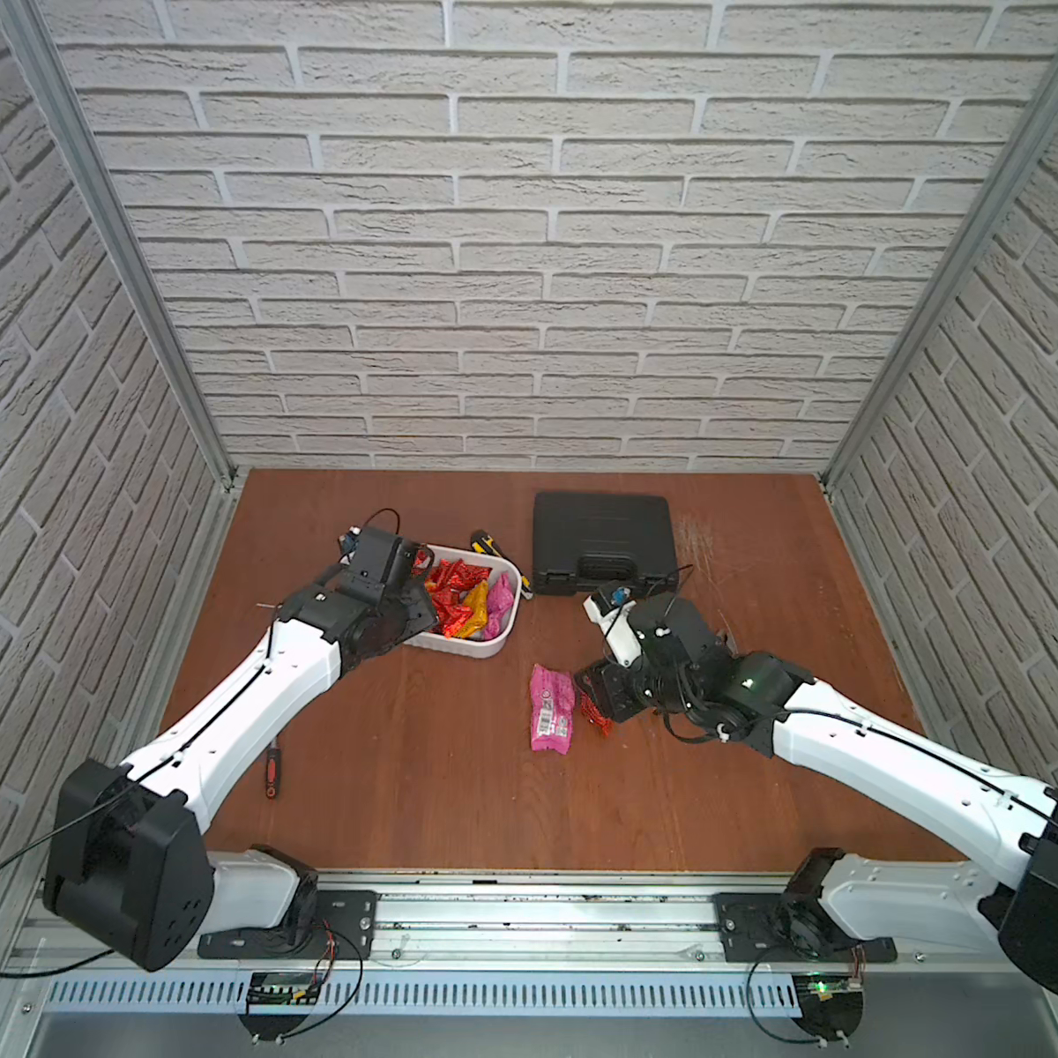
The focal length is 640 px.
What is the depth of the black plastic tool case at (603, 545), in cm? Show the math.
Opposite edges: (532, 545), (674, 545)
Actual size ≈ 23.7 cm
Apparent size = 674 − 532 = 142 px
Distance from the camera = focal length × actual size / apparent size = 640 × 23.7 / 142 = 106.8 cm
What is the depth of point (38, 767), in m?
0.77
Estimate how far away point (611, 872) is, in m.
0.81
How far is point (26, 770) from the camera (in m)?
0.76
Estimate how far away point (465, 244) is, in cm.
92.7
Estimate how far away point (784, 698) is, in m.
0.55
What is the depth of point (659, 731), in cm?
91.5
